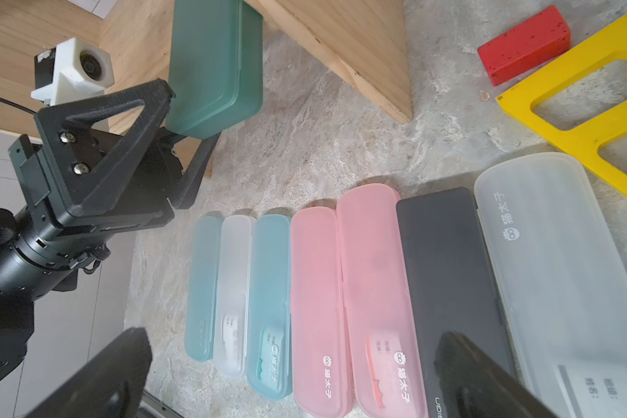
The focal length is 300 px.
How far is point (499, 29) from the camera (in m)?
0.297
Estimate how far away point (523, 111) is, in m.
0.261
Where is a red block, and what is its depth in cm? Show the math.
Position in the image: (537, 39)
Edge pixels: (514, 27), (536, 65)
Span in pixels = sqrt((536 - 514)**2 + (65 - 27)**2) = 44 px
Actual span ~ 3.6 cm
Depth = focal length * actual span / span in pixels = 300 * 3.6 / 44 = 24.5 cm
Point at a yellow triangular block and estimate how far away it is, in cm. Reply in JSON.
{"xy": [594, 134], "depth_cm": 23.0}
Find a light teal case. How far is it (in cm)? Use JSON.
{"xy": [269, 361], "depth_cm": 40.6}
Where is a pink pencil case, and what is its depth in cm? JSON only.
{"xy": [320, 354], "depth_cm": 35.4}
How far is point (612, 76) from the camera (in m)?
0.239
